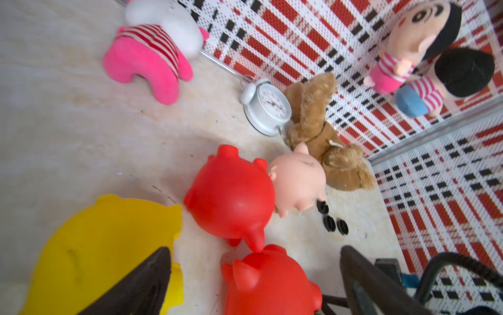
> How far should I advance the hand so its fingertips are level with the white alarm clock, in cm?
33.1 centimetres
> Fingertip proximity: the brown plush dog at (350,176) or the red piggy bank at (229,198)?
the red piggy bank
> Check: the white alarm clock lies to the left of the end effector? Reply YES or NO.
NO
